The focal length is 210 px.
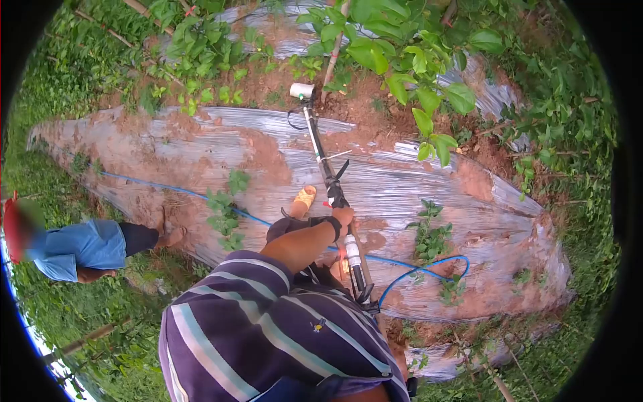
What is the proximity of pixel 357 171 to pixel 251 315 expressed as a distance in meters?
1.13

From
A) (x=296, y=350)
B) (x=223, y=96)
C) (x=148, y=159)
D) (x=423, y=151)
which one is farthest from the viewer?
(x=148, y=159)

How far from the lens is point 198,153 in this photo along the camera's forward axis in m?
1.33

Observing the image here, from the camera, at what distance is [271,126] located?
121.1cm

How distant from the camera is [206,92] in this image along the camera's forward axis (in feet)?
2.45

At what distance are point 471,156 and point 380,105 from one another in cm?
74.3

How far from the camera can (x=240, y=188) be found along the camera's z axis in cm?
119.6

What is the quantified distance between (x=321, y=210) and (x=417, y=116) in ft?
3.02

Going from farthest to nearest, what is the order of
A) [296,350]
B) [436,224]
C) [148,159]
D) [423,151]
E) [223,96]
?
[148,159]
[436,224]
[223,96]
[423,151]
[296,350]

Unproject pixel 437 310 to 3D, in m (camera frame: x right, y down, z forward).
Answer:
(0.976, 0.918, 1.211)

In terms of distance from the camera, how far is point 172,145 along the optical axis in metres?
1.31

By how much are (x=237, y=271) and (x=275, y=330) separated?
132 mm

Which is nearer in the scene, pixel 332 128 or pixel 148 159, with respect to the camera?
pixel 332 128

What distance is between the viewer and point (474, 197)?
3.723ft

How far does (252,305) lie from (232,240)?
3.311 ft

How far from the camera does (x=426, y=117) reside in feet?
1.08

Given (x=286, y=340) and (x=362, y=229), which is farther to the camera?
(x=362, y=229)

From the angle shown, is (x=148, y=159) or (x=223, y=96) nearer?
(x=223, y=96)

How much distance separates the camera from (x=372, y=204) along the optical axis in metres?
1.20

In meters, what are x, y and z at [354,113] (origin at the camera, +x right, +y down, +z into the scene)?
(0.246, -0.483, 1.164)

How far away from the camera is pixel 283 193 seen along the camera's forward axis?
4.107 ft

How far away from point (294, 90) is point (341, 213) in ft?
2.75

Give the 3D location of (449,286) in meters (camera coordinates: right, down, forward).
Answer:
(0.911, 0.619, 1.065)
